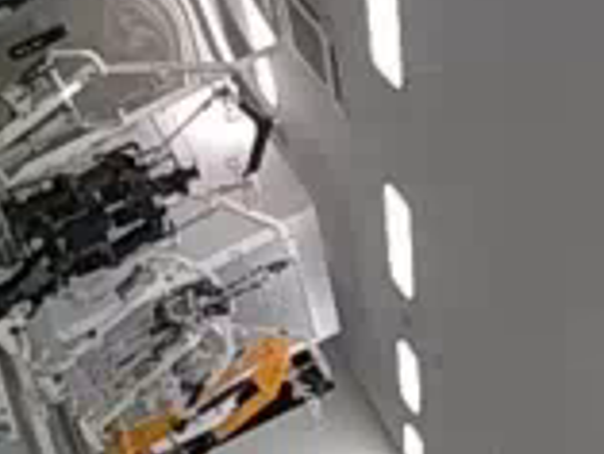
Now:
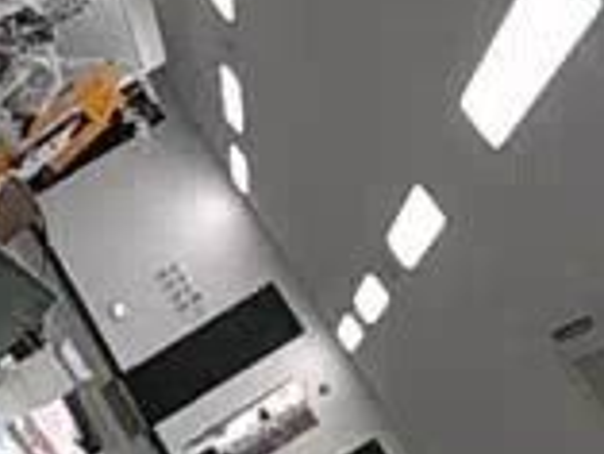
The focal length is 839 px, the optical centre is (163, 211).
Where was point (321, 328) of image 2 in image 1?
out of view
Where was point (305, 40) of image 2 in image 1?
[494, 327]
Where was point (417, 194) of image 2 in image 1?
out of view
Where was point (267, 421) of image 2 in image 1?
out of view
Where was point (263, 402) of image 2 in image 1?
out of view
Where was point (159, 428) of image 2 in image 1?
out of view
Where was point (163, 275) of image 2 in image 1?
out of view
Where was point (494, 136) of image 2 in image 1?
out of view
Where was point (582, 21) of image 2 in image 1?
out of view
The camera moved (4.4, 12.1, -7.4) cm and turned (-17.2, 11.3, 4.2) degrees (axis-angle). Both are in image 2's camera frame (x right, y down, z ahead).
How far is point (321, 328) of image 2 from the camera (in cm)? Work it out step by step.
Match in image 1: out of view, so can't triangulate
Depth: about 855.5 cm
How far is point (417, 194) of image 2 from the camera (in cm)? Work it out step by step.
Match in image 1: out of view, so can't triangulate
Depth: about 494.4 cm
